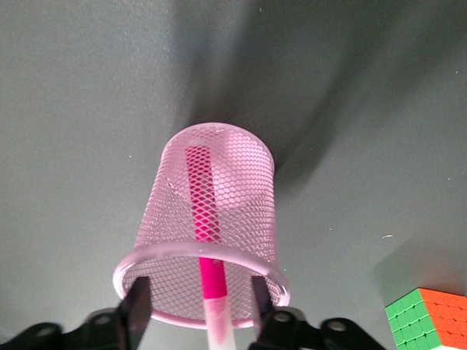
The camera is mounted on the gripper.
image from the wrist: is it up or down to get on the pink marker @ (220, 337)
down
Find the left/right offset of the pink marker @ (220, 337) relative to the tips of the gripper.
11 mm right
How far away does the pink marker @ (220, 337) sit from the point where this was shot?
roughly 165 mm
